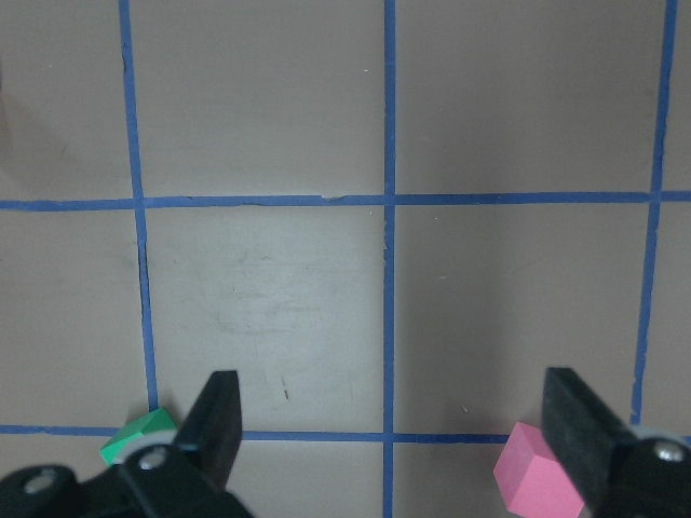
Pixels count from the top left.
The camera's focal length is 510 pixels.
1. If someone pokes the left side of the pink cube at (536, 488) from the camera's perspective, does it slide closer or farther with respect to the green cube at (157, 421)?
farther
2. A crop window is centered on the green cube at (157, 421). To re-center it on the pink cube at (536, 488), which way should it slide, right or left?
right
